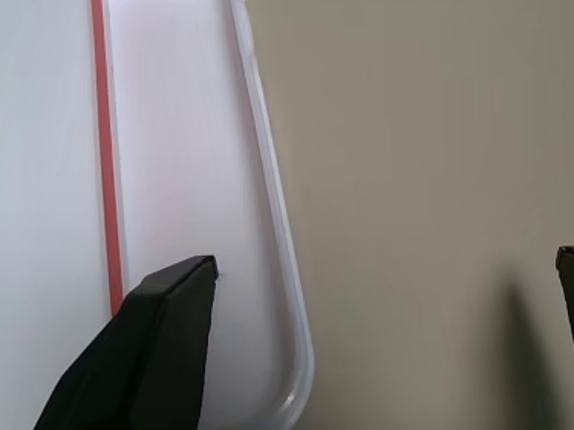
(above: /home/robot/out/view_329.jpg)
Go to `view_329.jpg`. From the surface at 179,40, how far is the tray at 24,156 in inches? 2.1 inches.
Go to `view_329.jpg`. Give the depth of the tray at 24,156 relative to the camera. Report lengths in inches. 6.0 inches.
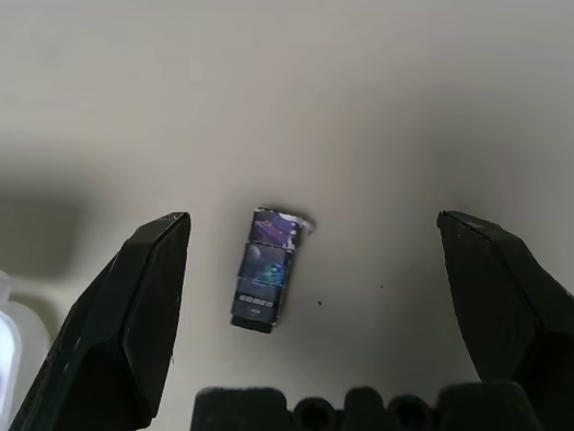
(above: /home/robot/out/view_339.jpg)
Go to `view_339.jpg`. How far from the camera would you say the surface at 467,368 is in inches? 6.2 inches.
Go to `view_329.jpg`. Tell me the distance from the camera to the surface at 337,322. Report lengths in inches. 5.3 inches.
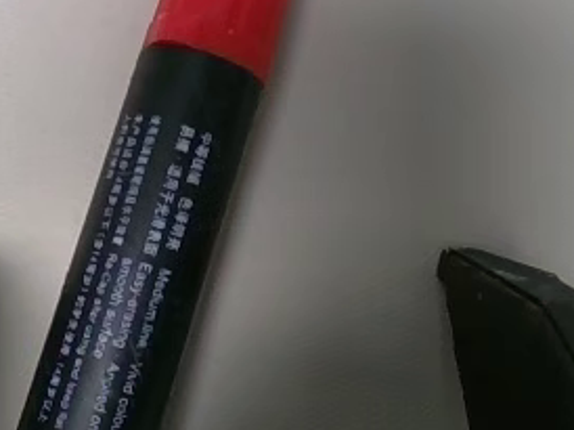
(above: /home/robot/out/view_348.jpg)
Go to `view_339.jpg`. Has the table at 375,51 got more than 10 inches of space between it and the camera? No.
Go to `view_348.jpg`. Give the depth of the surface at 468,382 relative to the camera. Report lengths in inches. 4.7 inches.
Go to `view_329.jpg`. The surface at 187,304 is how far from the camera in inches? 4.1 inches.
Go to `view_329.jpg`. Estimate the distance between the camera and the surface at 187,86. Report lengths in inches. 6.5 inches.
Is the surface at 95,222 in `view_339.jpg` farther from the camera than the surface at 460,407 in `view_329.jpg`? Yes.
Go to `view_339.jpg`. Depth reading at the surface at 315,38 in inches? 6.9 inches.
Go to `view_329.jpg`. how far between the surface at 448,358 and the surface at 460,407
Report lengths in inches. 0.4 inches.
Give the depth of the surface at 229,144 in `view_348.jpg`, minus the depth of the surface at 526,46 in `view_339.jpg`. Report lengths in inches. -2.3 inches.
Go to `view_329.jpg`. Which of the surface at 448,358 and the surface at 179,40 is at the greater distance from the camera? The surface at 179,40.
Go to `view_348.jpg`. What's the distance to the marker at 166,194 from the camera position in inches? 4.2 inches.
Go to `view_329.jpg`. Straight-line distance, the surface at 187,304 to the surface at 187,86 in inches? 3.1 inches.
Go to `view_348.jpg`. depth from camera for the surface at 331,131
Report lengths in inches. 5.0 inches.
